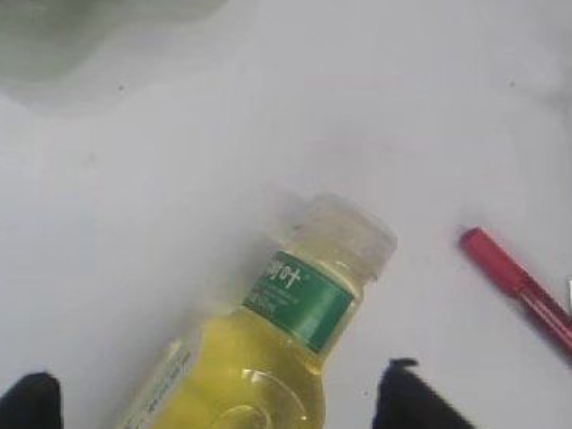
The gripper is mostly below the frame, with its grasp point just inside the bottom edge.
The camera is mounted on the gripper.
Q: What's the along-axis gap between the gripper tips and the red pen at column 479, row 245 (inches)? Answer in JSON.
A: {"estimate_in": 8.9}
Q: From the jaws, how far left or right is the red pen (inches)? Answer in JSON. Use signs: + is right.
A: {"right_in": 4.8}
